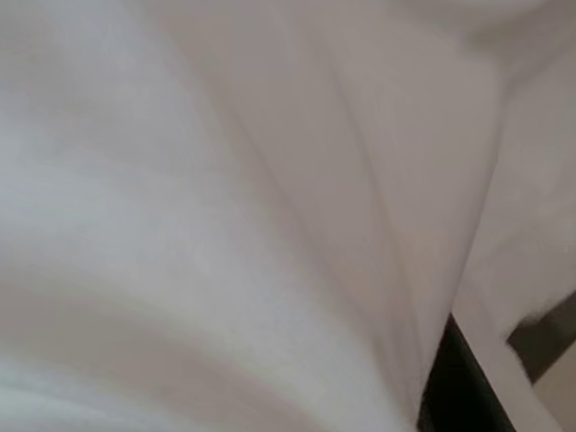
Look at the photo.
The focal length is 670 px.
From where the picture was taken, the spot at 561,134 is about 19 inches away.
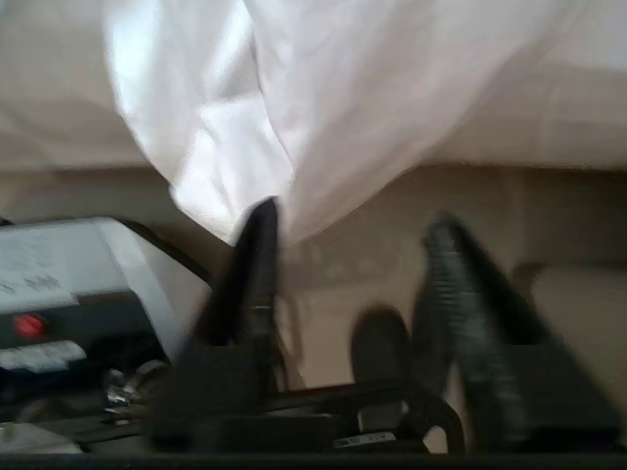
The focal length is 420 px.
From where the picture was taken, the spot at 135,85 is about 9 inches away.
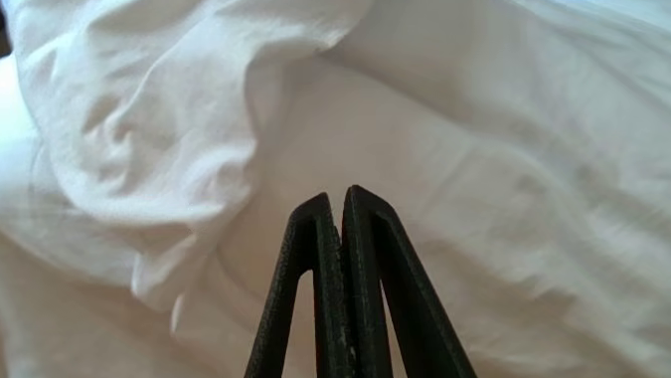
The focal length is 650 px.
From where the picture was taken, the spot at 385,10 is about 17 inches away.
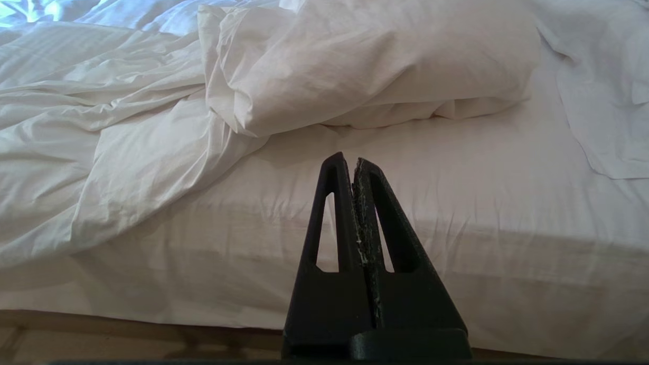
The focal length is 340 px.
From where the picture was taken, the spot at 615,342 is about 17 inches away.
